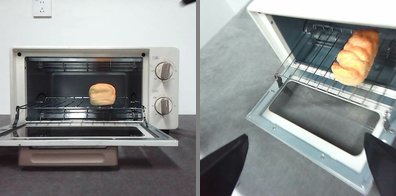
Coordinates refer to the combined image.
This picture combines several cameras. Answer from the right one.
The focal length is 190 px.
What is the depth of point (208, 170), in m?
0.08
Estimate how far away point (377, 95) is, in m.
0.35
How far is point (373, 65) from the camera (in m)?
0.41
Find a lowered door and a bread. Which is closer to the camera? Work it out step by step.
Lowered door: pixel (294, 132), depth ≈ 36.7 cm
Bread: pixel (357, 56), depth ≈ 30.7 cm
Depths: 30.7 < 36.7
Answer: bread
